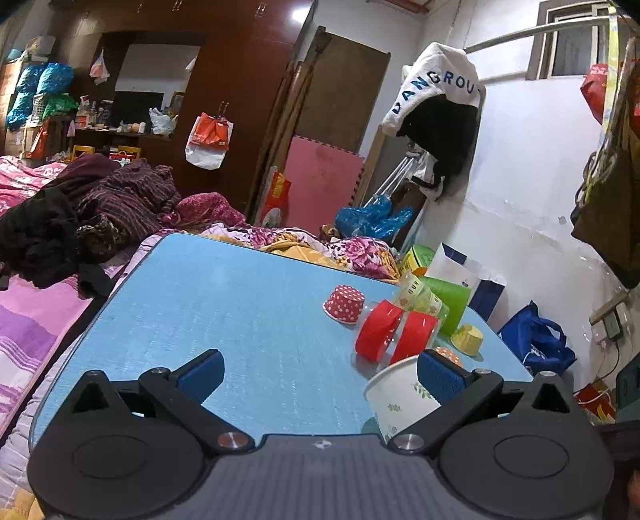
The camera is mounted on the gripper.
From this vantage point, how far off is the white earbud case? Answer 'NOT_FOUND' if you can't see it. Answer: NOT_FOUND
Estimate depth: the red dotted cup. Answer 'NOT_FOUND' if you can't see it. Answer: 340 mm
What's the depth of the spot at pixel (x=551, y=324) in this frame? Answer: 652 mm
